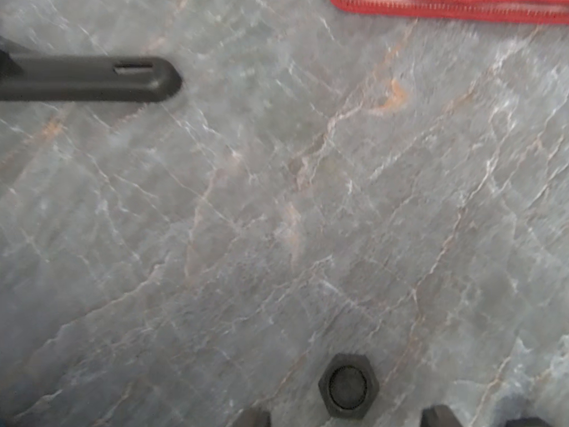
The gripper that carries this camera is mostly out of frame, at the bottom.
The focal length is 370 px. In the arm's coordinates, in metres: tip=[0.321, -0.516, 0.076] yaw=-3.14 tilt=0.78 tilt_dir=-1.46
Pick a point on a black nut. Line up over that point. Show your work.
Black nut: pixel (351, 381)
Where the gripper would land: (353, 392)
Offset right in the image ≈ -0.001 m
Offset up in the image ≈ 0.004 m
Image right, in the arm's axes = (cos(yaw), sin(yaw)) = (cos(-3.14), sin(-3.14)) = (-1.000, -0.002)
Image up, in the arm's axes = (-sin(yaw), cos(yaw)) = (0.002, -1.000)
Move = offset right * image right + offset up * image up = -0.001 * (-1.000, -0.002) + 0.004 * (0.002, -1.000) = (0.001, -0.004) m
Target = tip + move = (0.321, -0.516) + (0.001, -0.004) = (0.322, -0.520) m
Length of the move = sqrt(0.001^2 + (-0.004)^2) = 0.004 m
Lined up to begin with (within 0.02 m)? 0.004 < 0.02, so yes
